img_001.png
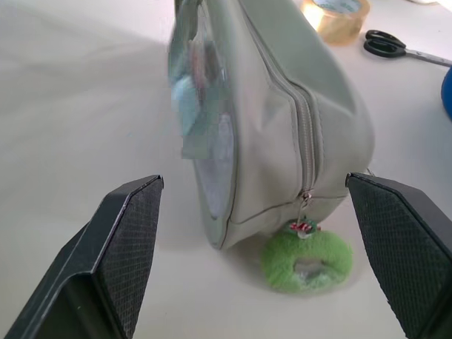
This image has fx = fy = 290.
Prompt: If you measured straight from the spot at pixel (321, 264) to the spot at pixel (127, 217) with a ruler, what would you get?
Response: 16.4cm

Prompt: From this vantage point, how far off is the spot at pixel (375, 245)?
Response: 8.4cm

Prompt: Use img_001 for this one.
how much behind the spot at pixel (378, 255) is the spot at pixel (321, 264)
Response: 11.5cm

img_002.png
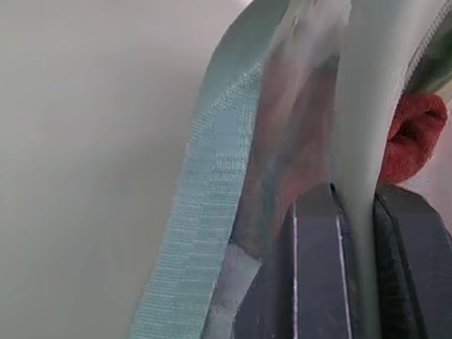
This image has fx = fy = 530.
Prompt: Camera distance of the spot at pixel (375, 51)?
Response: 9.0cm

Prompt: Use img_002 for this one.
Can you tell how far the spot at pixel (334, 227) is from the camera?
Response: 7.1cm

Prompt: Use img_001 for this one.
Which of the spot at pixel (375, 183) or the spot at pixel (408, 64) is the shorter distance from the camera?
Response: the spot at pixel (375, 183)

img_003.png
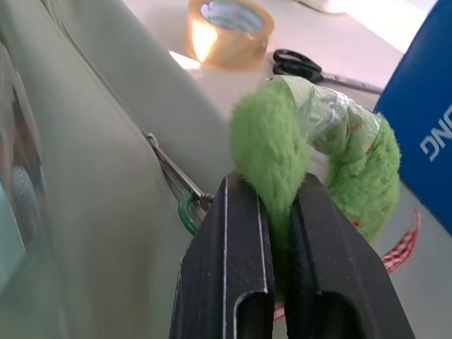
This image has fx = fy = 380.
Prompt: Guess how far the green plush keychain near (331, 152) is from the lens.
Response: 9.9cm

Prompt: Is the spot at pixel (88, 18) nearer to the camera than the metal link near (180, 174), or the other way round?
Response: the metal link near (180, 174)

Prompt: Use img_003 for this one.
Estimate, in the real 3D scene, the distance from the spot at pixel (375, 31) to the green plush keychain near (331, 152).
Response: 57.9cm

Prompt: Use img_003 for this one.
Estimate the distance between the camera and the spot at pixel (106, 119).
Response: 13.4cm

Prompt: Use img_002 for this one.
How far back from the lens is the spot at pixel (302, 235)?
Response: 7.0cm

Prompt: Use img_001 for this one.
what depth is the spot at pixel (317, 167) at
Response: 15.3cm

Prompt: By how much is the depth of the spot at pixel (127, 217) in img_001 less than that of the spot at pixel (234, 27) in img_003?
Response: 37.9cm

